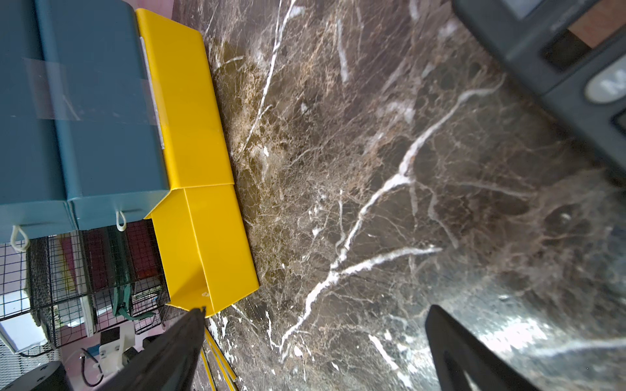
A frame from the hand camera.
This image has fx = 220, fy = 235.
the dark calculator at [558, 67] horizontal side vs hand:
Right
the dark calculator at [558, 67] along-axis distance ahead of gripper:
28 mm
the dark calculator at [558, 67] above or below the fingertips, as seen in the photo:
Above
